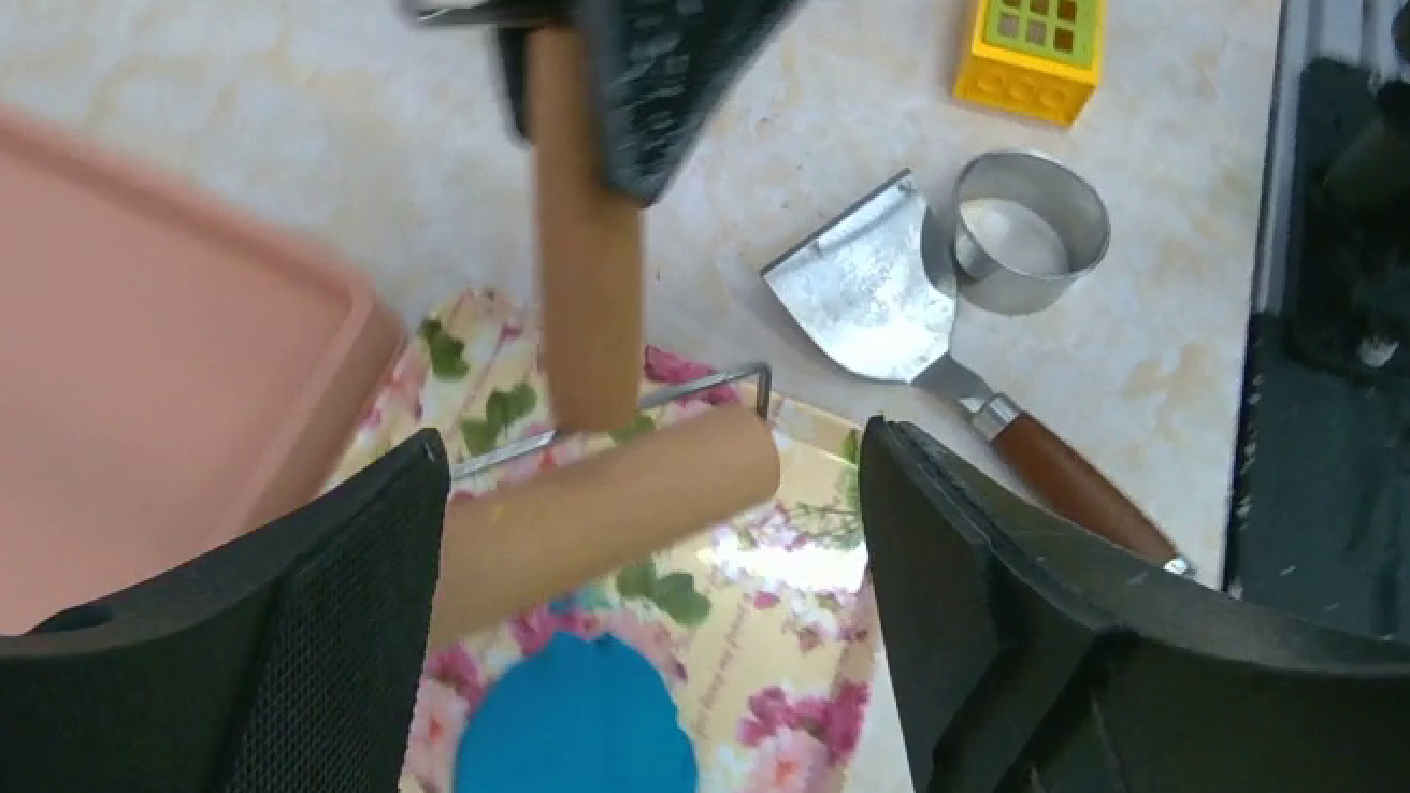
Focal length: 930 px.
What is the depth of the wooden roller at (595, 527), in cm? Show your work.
Real size ~ 2.6 cm
Edges: (570, 464), (612, 569)
Size in the image = sqrt((612 - 570)**2 + (569 - 464)**2) = 113 px
Depth = focal length * real size / size in the image = 930 * 2.6 / 113 = 21.4 cm
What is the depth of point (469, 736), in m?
0.32
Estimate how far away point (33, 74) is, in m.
0.45
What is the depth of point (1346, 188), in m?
0.44
